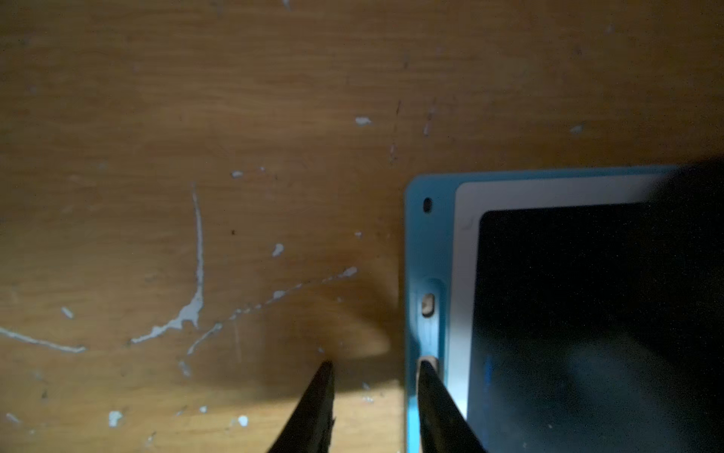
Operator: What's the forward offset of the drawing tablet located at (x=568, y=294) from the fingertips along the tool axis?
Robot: 0.4 in
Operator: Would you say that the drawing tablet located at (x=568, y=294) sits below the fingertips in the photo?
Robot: no
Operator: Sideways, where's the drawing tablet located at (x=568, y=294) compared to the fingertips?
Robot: 2.9 in to the right
